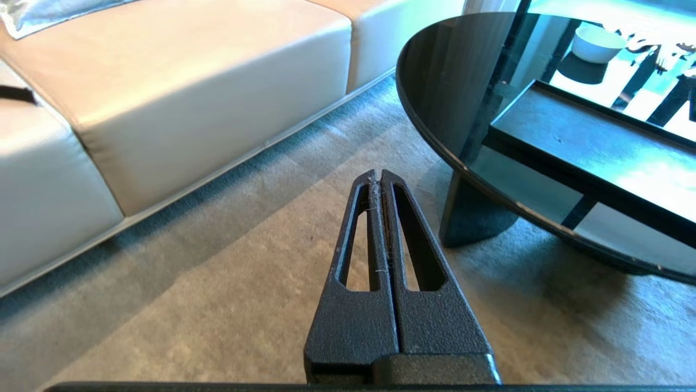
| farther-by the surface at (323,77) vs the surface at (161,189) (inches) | 10.3 |
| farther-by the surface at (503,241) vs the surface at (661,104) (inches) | 10.6 |
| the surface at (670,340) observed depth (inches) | 33.8 |
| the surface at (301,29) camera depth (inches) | 37.4 |
